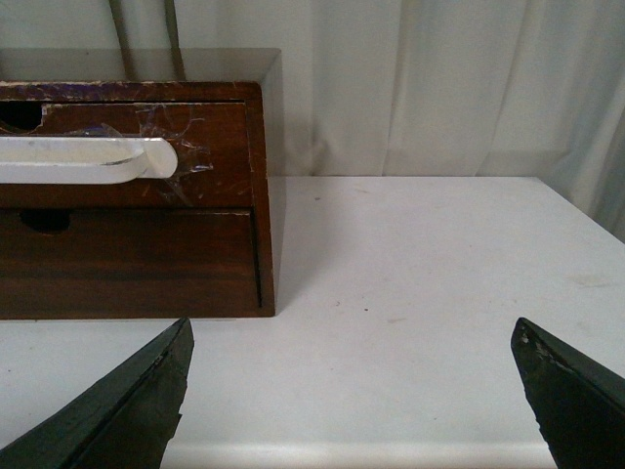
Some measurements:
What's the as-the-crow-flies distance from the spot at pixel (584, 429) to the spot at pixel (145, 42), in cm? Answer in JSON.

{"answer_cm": 61.8}

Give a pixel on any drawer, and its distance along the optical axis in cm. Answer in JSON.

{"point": [210, 121], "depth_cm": 27.2}

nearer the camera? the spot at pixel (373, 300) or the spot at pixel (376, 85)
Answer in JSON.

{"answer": "spot at pixel (373, 300)"}

